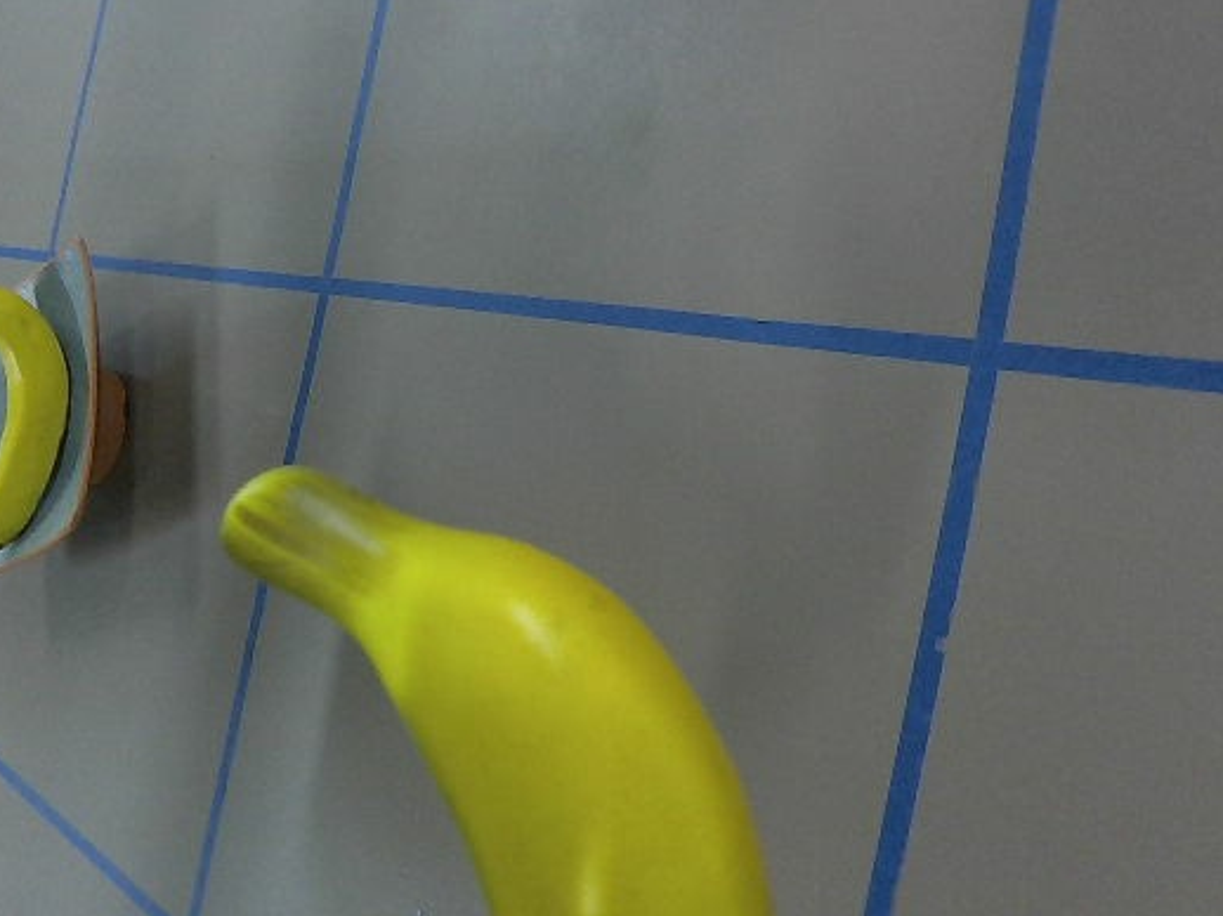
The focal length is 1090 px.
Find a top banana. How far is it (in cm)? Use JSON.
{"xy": [579, 761], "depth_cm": 14.1}
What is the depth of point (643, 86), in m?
0.512
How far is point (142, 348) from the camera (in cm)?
79.4
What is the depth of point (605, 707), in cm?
14.4
